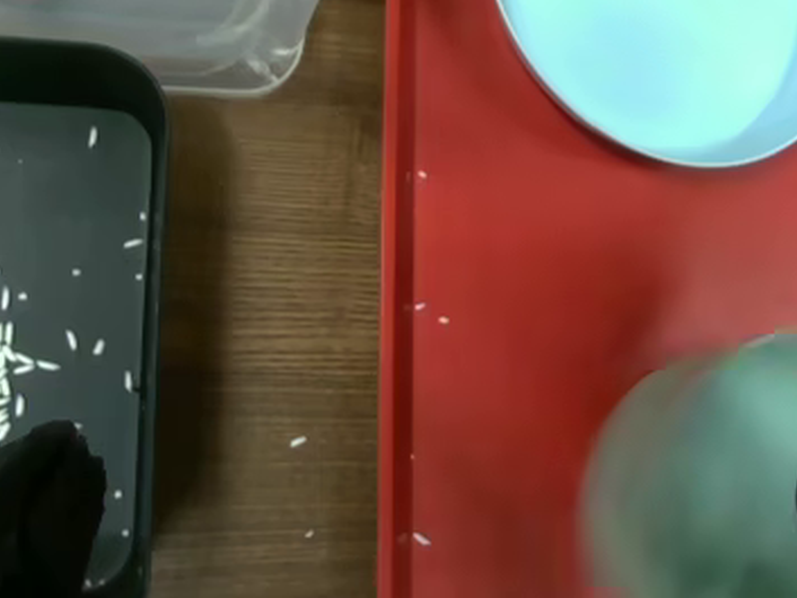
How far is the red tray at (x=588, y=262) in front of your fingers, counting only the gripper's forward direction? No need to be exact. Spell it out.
One hundred ninety-three millimetres
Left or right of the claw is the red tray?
Right
